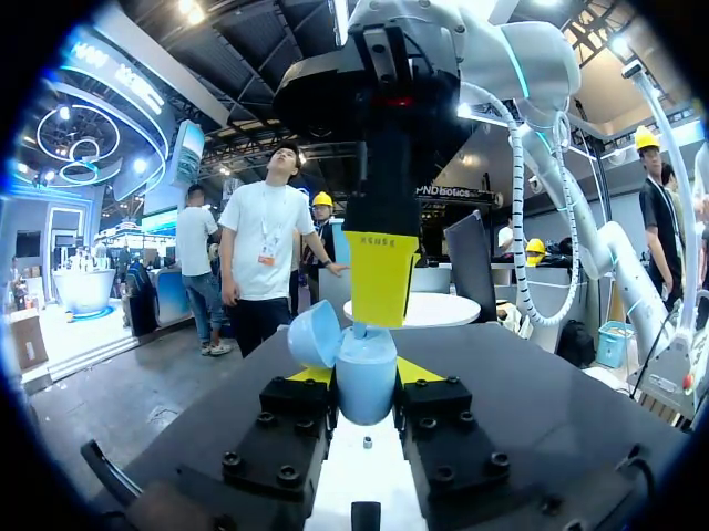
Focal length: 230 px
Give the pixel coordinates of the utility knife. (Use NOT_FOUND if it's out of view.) NOT_FOUND
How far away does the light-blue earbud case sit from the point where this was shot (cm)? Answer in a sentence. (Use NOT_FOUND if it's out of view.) It's 8.7 centimetres away.
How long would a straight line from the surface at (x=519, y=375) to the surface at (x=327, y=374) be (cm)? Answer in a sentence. My estimate is 40.1 centimetres.
